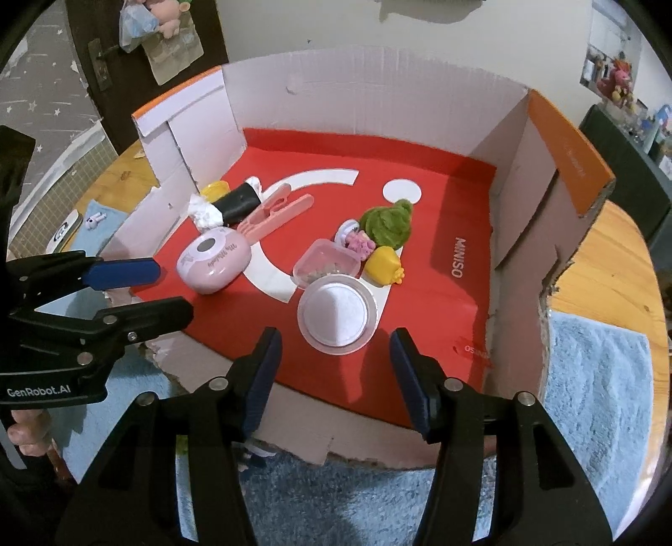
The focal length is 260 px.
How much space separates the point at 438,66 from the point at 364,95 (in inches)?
2.67

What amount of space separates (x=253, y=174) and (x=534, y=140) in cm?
24.2

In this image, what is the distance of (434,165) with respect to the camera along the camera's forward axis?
0.203m

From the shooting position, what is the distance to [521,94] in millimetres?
117

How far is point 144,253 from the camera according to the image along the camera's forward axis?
17.8cm

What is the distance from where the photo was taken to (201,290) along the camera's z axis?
14.7 centimetres

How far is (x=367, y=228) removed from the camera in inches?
6.34

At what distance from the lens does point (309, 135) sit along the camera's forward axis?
0.225 metres

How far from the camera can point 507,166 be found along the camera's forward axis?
0.167 metres

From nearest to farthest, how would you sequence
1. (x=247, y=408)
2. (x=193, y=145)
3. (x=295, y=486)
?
(x=247, y=408), (x=295, y=486), (x=193, y=145)

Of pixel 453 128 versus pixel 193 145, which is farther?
pixel 193 145

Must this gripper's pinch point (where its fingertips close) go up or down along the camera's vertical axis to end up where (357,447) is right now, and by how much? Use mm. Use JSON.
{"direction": "down", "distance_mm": 46}

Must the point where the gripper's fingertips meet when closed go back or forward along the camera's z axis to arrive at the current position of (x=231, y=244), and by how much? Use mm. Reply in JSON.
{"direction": "forward", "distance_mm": 26}

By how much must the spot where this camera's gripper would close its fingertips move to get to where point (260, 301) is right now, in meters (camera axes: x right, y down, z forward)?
(-0.047, -0.016, 0.027)

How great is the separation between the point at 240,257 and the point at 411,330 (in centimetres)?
11.3

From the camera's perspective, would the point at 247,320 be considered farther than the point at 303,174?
No

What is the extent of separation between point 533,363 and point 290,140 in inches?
10.38

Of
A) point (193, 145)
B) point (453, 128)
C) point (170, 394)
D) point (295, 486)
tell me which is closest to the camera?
point (295, 486)

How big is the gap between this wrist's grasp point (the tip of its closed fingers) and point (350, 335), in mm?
9

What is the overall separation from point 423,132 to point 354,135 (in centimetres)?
6.2

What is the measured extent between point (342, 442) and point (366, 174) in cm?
20.3

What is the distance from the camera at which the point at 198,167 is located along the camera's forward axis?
8.30 inches

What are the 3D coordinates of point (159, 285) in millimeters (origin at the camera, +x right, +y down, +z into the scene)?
(-135, 13, 168)

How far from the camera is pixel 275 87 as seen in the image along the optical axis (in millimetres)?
194

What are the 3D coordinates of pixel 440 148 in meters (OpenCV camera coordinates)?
(0.090, -0.101, 0.188)

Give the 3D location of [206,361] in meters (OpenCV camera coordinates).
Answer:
(-0.074, 0.054, 0.131)
